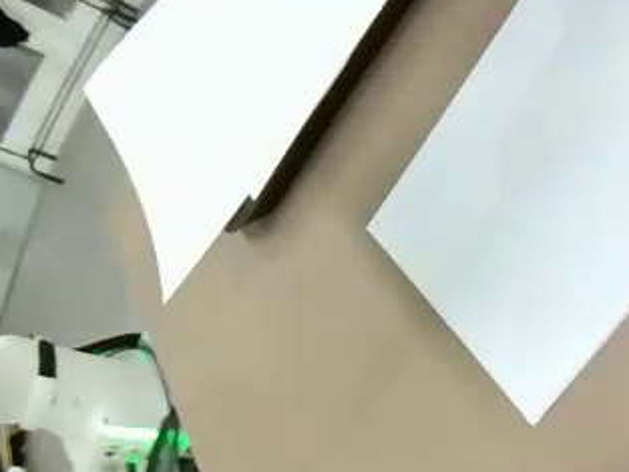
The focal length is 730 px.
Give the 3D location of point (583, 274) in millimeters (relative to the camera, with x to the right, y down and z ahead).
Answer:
(148, 20, 380)

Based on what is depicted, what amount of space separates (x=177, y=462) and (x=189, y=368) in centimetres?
24.4

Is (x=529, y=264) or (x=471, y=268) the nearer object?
(x=529, y=264)

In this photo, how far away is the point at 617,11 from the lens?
0.416m

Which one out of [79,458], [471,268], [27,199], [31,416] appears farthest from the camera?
[27,199]

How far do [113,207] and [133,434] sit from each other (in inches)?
11.73

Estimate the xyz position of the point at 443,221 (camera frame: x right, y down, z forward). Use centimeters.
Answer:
(8.5, -1.0, 47.7)

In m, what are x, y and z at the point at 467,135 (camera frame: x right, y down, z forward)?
(0.104, -0.069, 0.484)

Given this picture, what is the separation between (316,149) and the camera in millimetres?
619

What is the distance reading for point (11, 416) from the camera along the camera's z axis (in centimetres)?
81.3

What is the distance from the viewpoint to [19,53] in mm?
3993

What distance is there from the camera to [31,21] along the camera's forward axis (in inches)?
154.45

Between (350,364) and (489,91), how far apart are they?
8.36 inches

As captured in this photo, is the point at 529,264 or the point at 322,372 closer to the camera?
the point at 529,264

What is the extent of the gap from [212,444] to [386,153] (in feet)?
0.937

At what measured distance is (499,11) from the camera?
499mm

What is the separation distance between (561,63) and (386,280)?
7.46 inches

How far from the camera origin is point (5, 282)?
180.01 inches

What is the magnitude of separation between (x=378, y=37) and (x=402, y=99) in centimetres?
7.4

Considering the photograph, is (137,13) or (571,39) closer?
(571,39)

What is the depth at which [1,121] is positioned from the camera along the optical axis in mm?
4154

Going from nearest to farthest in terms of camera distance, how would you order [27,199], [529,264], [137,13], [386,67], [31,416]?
[529,264], [386,67], [31,416], [137,13], [27,199]

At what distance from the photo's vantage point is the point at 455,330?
1.437ft
